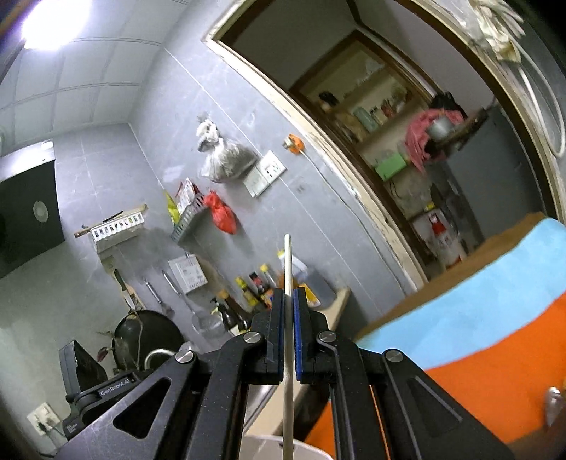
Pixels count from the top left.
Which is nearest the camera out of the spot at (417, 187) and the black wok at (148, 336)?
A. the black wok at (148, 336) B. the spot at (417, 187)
A. the black wok at (148, 336)
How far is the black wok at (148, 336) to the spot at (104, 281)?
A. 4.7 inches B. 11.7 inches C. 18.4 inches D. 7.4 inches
B. 11.7 inches
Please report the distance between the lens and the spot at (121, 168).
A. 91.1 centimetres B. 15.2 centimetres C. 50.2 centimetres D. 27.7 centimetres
A. 91.1 centimetres
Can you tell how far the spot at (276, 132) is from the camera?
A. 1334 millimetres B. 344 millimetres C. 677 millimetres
C. 677 millimetres
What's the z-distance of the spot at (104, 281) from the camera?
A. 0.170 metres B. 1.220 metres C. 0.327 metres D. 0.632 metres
D. 0.632 metres
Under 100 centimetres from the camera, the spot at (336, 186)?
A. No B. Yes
B. Yes
